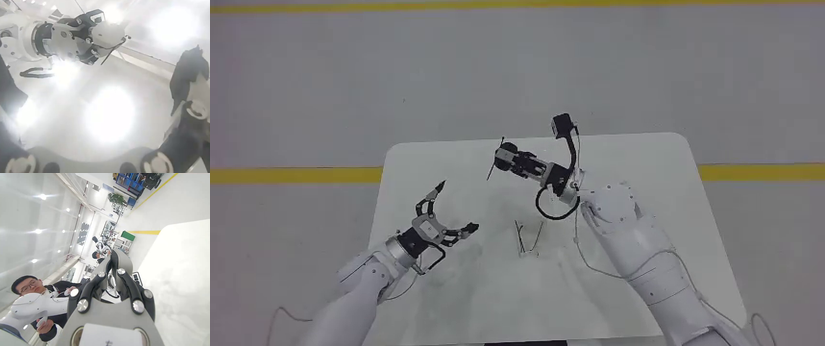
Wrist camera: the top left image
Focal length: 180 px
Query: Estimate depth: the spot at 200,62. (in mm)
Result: 109 millimeters
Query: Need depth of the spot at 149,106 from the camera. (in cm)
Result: 317.6 centimeters
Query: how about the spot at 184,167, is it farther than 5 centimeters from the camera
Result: yep
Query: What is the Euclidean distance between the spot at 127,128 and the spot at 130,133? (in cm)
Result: 9.5 centimeters
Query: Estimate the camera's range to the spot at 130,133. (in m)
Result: 3.044 meters
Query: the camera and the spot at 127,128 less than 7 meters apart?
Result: yep
